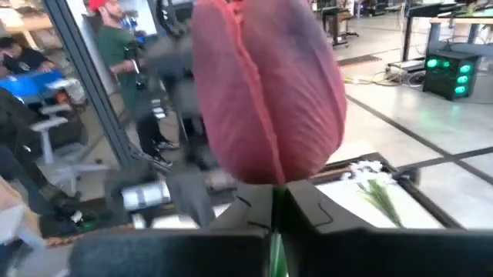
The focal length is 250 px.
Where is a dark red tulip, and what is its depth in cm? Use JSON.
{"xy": [265, 93], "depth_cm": 7.0}
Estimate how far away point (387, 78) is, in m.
3.685
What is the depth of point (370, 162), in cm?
76.0
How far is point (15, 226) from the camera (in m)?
1.123
